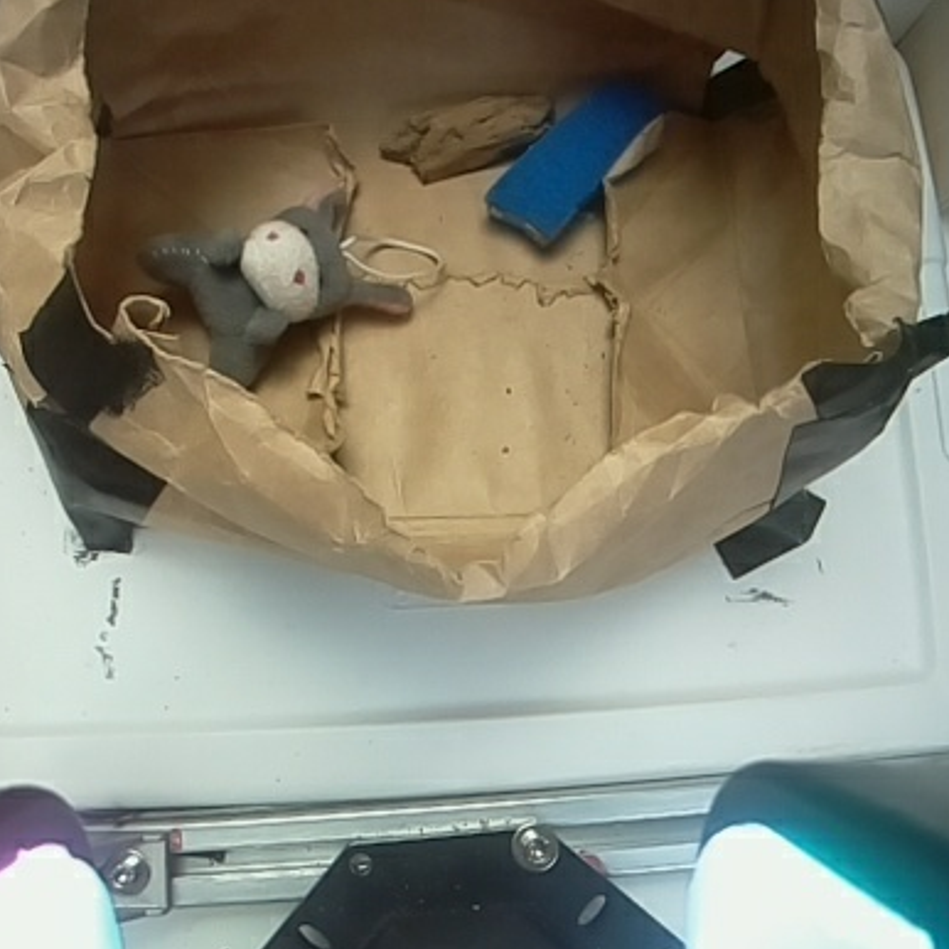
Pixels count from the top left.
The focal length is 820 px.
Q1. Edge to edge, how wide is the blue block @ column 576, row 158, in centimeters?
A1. 2.8 centimeters.

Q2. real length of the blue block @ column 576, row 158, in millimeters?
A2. 70 millimeters.

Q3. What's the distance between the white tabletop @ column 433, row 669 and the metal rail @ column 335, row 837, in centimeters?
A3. 6.7 centimeters.

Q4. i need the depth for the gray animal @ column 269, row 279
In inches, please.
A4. 10.2 inches.

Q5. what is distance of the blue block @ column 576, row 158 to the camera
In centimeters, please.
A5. 28.3 centimeters.

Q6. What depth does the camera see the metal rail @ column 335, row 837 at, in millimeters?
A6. 280 millimeters.

